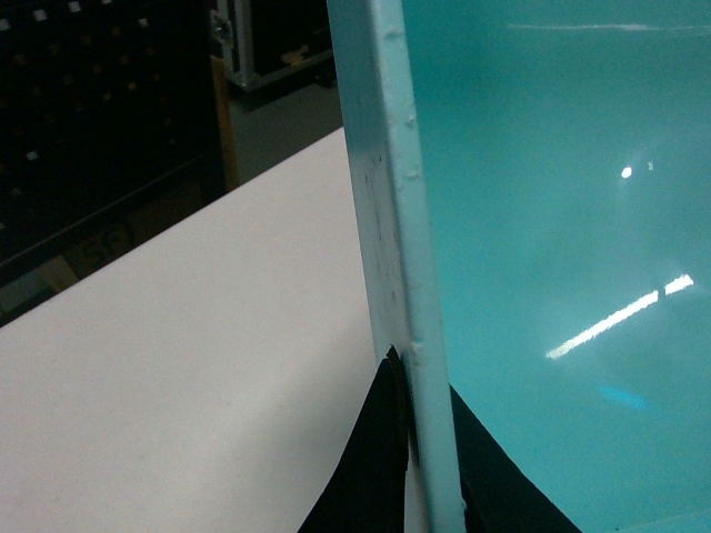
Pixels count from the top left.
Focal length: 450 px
pixel <427, 327> z distance from camera	6.8 centimetres.
3D distance between pixel <400, 242> and pixel <427, 327>	1.4 centimetres.
pixel <622, 283> camera distance	18.2 centimetres.
pixel <547, 319> depth estimate	17.5 centimetres.
d(pixel <622, 283>, pixel <171, 456>)	27.6 centimetres.
camera depth of pixel <109, 508>	26.6 centimetres.
